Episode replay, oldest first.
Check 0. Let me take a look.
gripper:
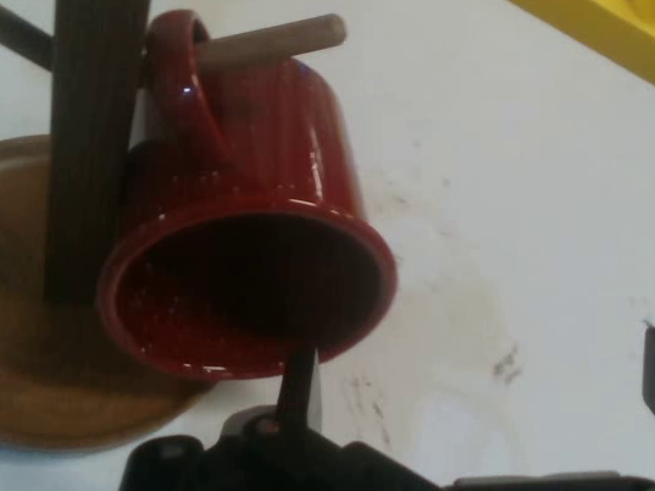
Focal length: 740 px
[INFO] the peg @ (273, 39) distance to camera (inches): 9
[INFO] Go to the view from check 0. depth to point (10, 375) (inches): 11
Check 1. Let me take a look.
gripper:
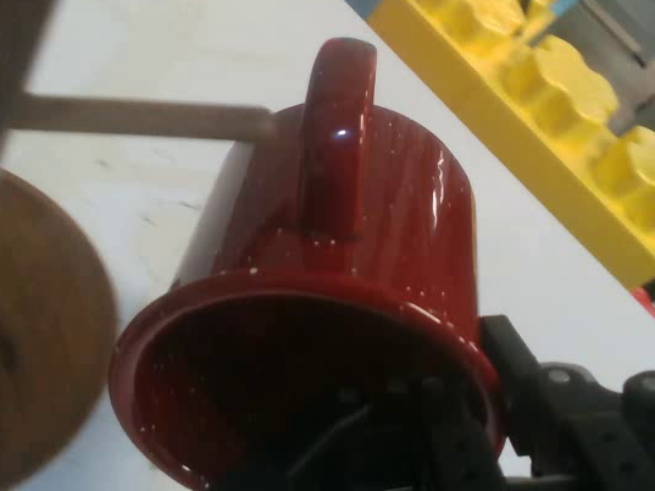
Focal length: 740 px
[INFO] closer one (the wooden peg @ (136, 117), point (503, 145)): wooden peg @ (136, 117)
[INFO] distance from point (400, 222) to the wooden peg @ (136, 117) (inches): 3
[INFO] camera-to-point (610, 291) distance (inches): 22
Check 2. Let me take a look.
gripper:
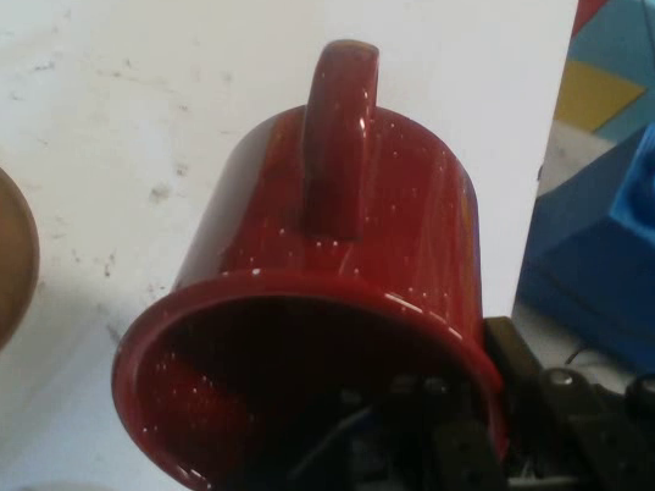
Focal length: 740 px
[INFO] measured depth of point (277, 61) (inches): 20
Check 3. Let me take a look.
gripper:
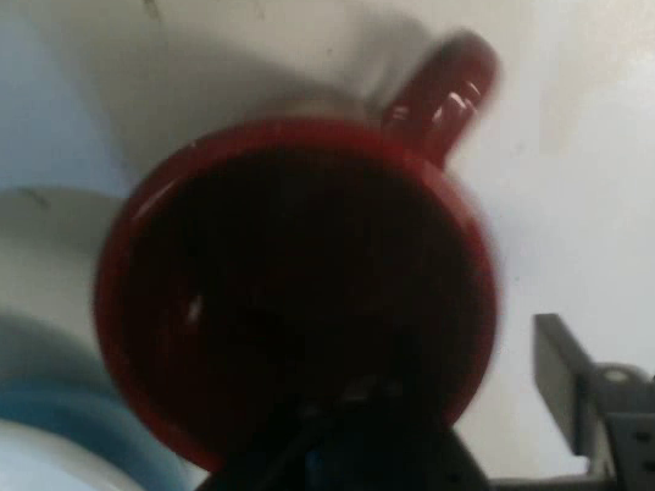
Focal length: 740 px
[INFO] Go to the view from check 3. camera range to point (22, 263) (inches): 11
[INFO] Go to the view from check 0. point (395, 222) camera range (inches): 16
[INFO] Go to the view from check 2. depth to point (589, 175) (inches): 38
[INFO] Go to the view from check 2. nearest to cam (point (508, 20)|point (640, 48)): point (508, 20)
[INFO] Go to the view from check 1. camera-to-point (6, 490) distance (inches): 10
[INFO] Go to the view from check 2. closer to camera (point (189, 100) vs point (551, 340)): point (189, 100)
